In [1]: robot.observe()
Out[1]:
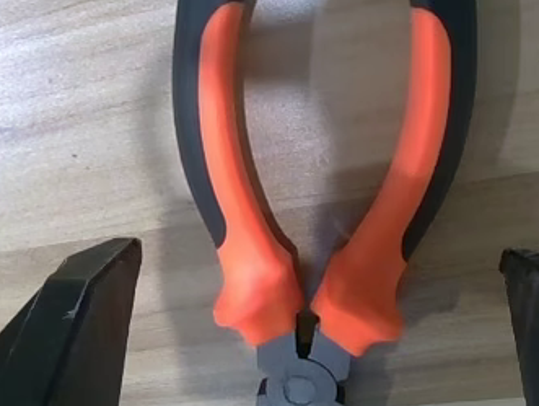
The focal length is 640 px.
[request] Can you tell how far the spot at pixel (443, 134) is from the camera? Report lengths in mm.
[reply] 123 mm.
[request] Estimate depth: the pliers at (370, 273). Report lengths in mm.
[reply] 131 mm, roughly.
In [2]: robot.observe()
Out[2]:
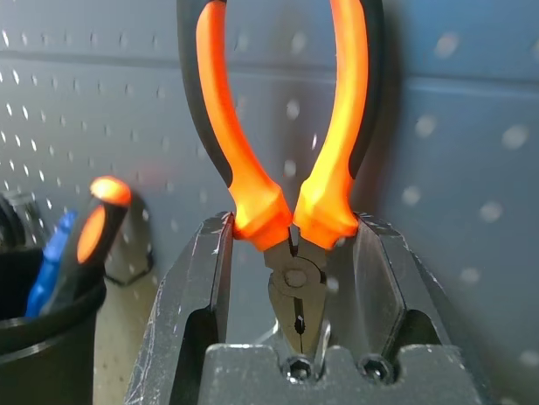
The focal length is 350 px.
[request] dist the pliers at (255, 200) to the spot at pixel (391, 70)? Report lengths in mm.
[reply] Roughly 65 mm in a straight line.
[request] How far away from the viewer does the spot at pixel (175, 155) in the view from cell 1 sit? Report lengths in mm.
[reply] 164 mm, roughly.
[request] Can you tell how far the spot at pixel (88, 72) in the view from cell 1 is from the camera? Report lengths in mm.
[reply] It's about 160 mm away.
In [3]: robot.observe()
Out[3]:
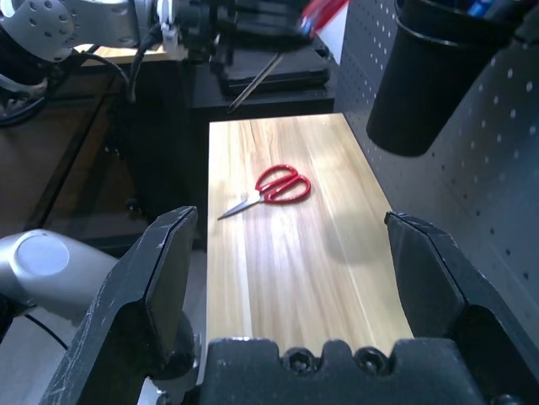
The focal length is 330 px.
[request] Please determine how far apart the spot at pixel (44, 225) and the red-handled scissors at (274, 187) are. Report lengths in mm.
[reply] I get 1184 mm.
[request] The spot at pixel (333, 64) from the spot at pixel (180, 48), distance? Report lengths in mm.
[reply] Looks like 946 mm.
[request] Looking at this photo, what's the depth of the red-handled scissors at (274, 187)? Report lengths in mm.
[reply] It's about 565 mm away.
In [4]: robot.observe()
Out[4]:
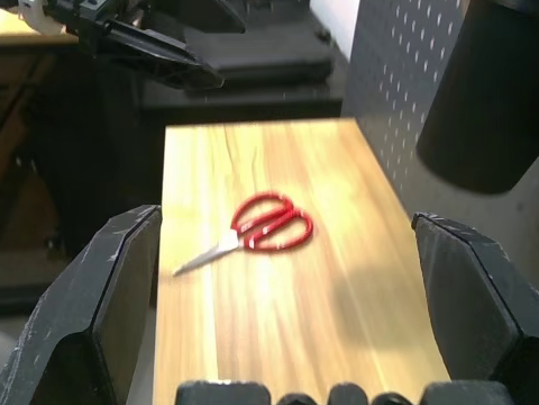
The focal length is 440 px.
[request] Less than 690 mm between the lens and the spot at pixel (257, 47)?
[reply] no
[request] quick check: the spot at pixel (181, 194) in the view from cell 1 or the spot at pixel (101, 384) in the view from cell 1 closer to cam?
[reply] That would be the spot at pixel (101, 384) in the view from cell 1.
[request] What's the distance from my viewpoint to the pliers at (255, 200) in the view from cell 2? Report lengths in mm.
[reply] The depth is 124 mm.
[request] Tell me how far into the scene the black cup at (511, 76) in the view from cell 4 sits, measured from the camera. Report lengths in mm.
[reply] About 210 mm from the camera.
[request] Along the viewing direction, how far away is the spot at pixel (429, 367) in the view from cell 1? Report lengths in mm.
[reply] It's 164 mm away.
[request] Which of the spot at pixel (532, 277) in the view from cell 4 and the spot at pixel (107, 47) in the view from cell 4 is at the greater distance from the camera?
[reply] I think the spot at pixel (532, 277) in the view from cell 4.
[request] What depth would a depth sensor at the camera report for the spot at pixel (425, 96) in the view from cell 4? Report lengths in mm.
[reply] 483 mm or so.
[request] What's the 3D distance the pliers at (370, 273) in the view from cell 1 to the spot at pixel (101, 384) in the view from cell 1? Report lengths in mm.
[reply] They're about 58 mm apart.
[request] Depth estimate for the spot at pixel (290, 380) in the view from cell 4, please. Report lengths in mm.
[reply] About 373 mm from the camera.
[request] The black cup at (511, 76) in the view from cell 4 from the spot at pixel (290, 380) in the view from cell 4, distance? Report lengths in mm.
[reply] They're about 280 mm apart.
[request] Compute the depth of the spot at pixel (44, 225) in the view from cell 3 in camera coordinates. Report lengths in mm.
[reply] Roughly 1329 mm from the viewpoint.
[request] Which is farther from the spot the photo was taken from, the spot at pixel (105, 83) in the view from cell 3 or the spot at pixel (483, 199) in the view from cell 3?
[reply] That's the spot at pixel (105, 83) in the view from cell 3.
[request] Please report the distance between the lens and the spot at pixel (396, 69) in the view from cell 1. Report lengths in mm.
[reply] Estimated at 146 mm.
